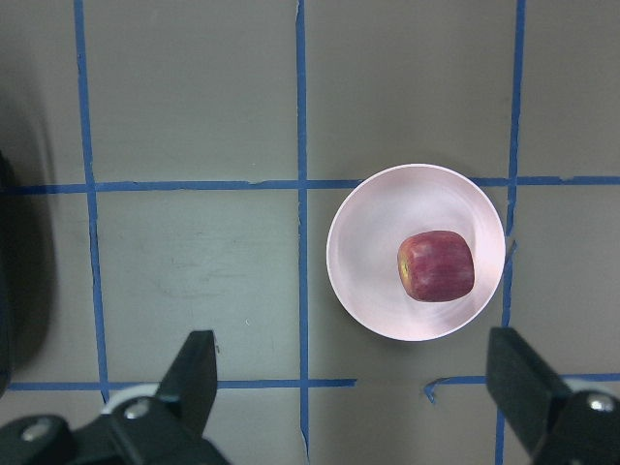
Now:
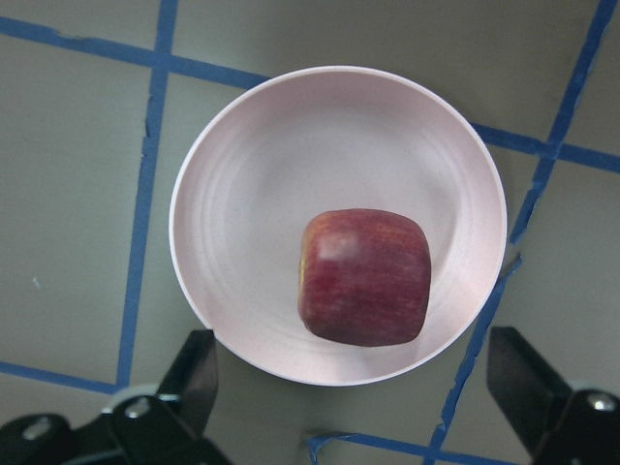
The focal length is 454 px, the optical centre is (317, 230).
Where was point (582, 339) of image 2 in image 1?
[566, 282]
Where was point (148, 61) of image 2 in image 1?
[296, 186]
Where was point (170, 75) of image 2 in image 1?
[308, 190]
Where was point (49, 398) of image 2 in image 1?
[259, 400]
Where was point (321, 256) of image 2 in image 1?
[415, 255]
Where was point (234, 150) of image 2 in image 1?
[350, 220]
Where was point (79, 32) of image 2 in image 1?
[260, 180]
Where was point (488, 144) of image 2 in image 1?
[480, 186]
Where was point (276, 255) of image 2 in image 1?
[381, 272]
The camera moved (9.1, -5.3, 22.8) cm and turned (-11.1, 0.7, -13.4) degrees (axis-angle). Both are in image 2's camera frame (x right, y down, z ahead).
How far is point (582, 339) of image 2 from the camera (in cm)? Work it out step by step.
Same point in image 1: (566, 282)
Lens distortion: small
Without the rotation = (566, 282) rotated by (11.1, -0.7, 13.4) degrees = (547, 249)
Disparity in y = 249 - 339 = -90 px
Pixels from centre = 249 - 230 = 19 px
Depth = (focal length × move down - pixels from centre × move ahead) / disparity = (454 × (-5.3) - 19 × 22.8) / (-90) = (-2406.2 - 433.2) / (-90) = -2839.4 / (-90) = 31.5 cm
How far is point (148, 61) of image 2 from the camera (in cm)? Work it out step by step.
Same point in image 1: (296, 186)
Lens distortion: small
Without the rotation = (296, 186) rotated by (11.1, -0.7, 13.4) degrees = (311, 91)
Disparity in x = 311 - 148 = 163 px
Pixels from centre = 311 - 317 = -6 px
Depth = (focal length × move right - pixels from centre × move ahead) / disparity = (454 × 9.1 - (-6) × 22.8) / 163 = (4131.4 - (-136.8)) / 163 = 4268.2 / 163 = 26.2 cm
